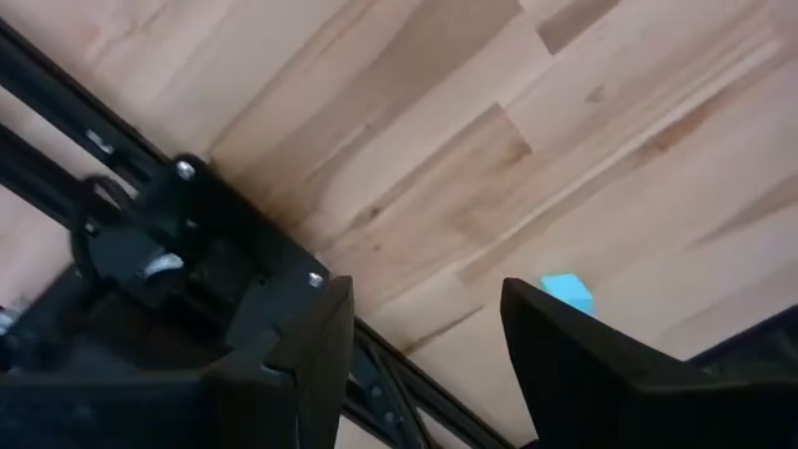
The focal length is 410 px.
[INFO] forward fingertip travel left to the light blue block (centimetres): 17.8
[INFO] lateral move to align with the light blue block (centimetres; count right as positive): +11.3
